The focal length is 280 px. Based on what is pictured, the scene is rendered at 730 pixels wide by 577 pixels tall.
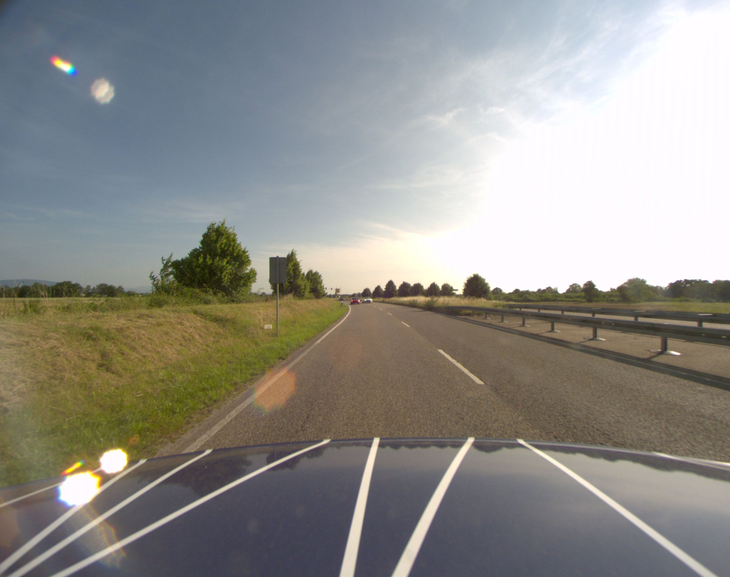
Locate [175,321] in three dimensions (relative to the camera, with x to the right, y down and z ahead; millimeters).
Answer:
(-5156, 910, 7841)

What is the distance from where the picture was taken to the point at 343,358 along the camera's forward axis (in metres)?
7.64

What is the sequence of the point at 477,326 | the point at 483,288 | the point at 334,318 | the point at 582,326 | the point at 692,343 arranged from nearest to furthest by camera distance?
the point at 692,343
the point at 582,326
the point at 477,326
the point at 334,318
the point at 483,288

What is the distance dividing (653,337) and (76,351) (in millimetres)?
11564

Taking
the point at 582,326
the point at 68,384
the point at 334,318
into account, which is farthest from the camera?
the point at 334,318

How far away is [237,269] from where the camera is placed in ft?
51.2

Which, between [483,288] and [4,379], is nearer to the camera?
[4,379]

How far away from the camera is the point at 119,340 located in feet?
18.8

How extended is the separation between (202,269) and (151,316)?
7.07 m

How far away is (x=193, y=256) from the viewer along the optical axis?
15.2 metres

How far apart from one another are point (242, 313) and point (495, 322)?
1278 cm

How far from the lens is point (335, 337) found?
1132cm

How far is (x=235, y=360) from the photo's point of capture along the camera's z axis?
706 centimetres

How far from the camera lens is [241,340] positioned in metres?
8.99

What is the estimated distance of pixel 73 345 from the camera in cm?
495

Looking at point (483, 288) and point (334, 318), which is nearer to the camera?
point (334, 318)

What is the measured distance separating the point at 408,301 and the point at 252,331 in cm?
2978

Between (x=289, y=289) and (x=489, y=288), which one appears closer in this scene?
(x=289, y=289)

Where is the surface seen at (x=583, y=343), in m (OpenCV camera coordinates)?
(6.78, 1.73, 8.31)

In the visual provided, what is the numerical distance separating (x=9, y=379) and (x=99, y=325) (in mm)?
2754

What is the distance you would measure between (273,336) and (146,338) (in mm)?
3859

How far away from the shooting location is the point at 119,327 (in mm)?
6565

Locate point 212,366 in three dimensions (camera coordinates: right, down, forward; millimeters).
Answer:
(-3338, 1737, 6254)
